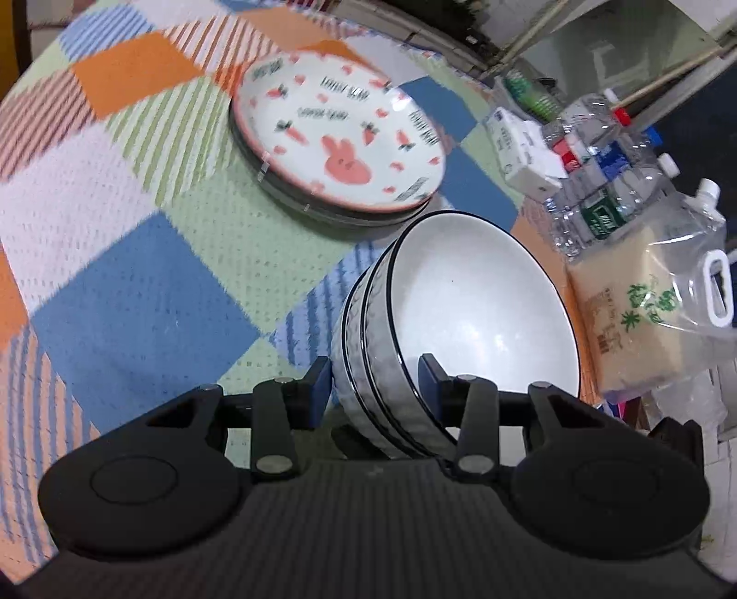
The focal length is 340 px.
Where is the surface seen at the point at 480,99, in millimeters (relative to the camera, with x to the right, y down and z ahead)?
(201, -352, 556)

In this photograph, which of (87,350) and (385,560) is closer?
(385,560)

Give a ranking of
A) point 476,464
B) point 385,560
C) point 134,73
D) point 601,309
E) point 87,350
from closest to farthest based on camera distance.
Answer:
point 385,560, point 476,464, point 87,350, point 134,73, point 601,309

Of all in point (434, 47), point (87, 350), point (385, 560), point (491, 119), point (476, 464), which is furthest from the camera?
point (434, 47)

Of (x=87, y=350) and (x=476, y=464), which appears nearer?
(x=476, y=464)

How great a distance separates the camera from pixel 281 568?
3.6 centimetres

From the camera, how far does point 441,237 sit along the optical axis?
18.4 centimetres

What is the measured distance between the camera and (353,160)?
284mm

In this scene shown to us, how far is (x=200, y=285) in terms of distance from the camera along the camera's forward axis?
20.3cm

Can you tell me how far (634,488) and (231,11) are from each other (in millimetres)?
565

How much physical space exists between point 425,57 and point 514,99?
17.8 centimetres

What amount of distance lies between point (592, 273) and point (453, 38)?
122.9cm

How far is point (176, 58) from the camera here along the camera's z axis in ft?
0.84

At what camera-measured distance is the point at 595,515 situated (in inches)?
1.57

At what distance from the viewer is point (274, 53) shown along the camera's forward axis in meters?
0.33

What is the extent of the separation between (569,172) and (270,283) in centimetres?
48.4

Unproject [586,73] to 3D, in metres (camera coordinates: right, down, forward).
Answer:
(1.199, -1.200, 1.368)

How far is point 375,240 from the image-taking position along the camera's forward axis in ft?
0.95

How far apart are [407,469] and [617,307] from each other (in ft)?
1.33

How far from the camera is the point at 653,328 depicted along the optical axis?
29.8 centimetres

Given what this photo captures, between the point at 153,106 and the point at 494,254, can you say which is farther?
the point at 153,106

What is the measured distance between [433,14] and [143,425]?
1474 mm

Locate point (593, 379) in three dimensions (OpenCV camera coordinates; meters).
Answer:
(0.293, 0.124, 0.376)
